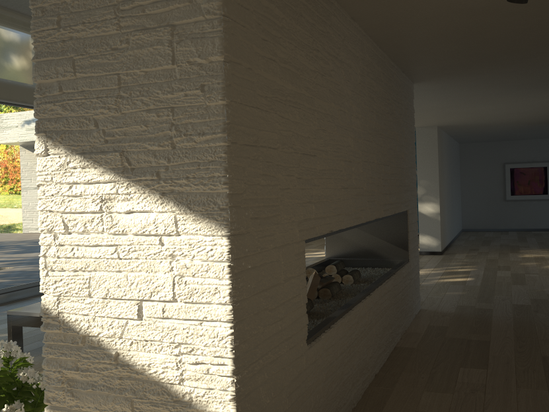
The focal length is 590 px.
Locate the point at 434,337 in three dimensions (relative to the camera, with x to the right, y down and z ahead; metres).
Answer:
(1.12, 0.92, 4.17)

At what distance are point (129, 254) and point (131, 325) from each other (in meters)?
0.21

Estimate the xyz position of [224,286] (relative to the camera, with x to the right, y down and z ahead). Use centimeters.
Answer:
(-14, 23, 165)

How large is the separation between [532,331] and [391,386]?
1620 millimetres

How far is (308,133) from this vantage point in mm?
2330

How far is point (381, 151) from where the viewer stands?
3686 millimetres

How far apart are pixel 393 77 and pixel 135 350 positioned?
2992 millimetres

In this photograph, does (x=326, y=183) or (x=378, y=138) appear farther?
(x=378, y=138)

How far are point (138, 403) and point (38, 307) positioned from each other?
2665 millimetres

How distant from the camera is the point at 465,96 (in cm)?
593

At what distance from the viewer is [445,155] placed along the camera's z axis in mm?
9989

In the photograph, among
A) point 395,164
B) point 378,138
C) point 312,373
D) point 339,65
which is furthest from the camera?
point 395,164

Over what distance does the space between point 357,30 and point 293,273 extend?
1.60 meters

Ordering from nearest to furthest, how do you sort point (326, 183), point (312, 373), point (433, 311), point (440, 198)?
point (312, 373)
point (326, 183)
point (433, 311)
point (440, 198)

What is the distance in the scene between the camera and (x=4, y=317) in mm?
5315

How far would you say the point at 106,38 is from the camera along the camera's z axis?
177cm

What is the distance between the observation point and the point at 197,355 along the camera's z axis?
1701mm

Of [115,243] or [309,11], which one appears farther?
[309,11]

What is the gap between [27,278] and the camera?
630 cm

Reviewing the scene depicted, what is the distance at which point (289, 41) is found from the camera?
212 centimetres

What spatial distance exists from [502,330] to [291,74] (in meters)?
3.04

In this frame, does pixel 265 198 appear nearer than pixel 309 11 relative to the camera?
Yes

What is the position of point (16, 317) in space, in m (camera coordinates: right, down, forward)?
(-1.76, 0.76, 3.98)
